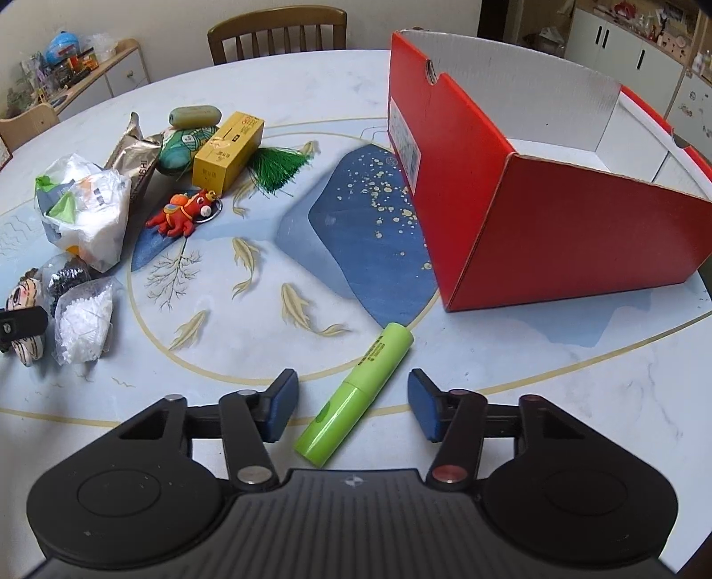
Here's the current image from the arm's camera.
(1) To look directly at the white plastic packet near 82,316, should a person sharing the camera's viewpoint turn left or right?
Solution: left
(2) If this image were shown on a transparent display and viewed from its back, is the green tassel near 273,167 to the left or right of the white plastic packet near 82,316?
Solution: left
(3) If the only one of the bright green plastic tube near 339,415 and the green tassel left unmoved is the one nearest the lens, is the green tassel left unmoved?
Solution: no
(4) If they were exactly equal in size, which would fill less of the frame: the white plastic packet near 82,316 or the green tassel?
Solution: the green tassel
